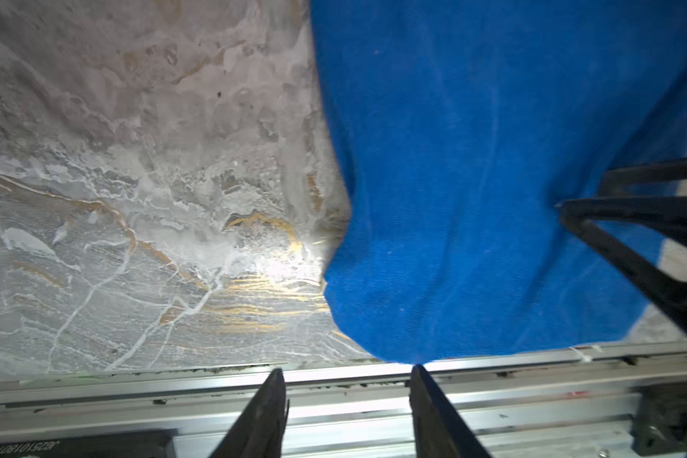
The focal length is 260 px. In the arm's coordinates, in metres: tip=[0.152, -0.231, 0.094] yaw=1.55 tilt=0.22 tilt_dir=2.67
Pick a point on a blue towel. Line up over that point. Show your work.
Blue towel: at (487, 97)
Where the gripper would land: (332, 279)
Error right in the image ≈ 0.094 m
Error up in the image ≈ 0.106 m
Image right, in the arm's axes = (cos(yaw), sin(yaw)) = (cos(1.55), sin(1.55)) = (0.021, 1.000)
Image up, in the arm's axes = (-sin(yaw), cos(yaw)) = (-1.000, 0.021)
Move = error right × image right + error up × image up = 0.094 × (0.021, 1.000) + 0.106 × (-1.000, 0.021) = (-0.104, 0.096) m
Goal = tip + move = (0.152, -0.231) + (-0.104, 0.096) = (0.048, -0.135) m
Distance to move = √((-0.104)² + 0.096²) = 0.142 m
Lined up before the move (within 0.02 m)? 0.142 ≥ 0.02, so no
